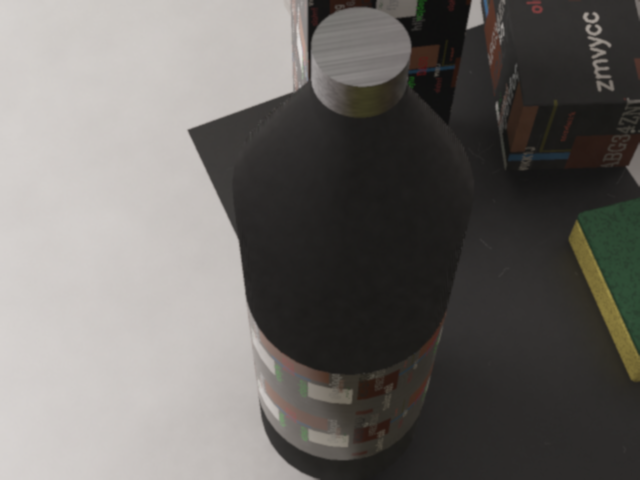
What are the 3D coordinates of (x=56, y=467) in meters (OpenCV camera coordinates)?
(-0.141, 0.122, 0.585)

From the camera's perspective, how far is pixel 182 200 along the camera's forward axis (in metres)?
0.67

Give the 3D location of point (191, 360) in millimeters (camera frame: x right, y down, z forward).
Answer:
(-72, 68, 615)

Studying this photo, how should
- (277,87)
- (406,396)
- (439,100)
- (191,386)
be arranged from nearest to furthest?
(406,396) < (439,100) < (191,386) < (277,87)

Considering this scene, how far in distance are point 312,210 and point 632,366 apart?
1.003 ft

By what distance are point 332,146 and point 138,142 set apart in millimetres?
358

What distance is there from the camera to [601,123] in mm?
633

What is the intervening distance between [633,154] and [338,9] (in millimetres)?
260

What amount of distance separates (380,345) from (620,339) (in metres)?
0.24

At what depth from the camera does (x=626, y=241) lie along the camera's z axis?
24.28 inches

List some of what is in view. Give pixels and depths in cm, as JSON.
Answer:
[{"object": "bottle", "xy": [349, 250], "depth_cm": 36.7}]

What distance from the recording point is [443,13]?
49.9cm

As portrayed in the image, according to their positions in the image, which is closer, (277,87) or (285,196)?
(285,196)

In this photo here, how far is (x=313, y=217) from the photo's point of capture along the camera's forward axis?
36.4cm

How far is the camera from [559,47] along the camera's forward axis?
634mm

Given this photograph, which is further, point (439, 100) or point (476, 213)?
point (476, 213)

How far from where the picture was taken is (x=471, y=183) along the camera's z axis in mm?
395

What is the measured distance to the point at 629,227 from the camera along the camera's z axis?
621 mm
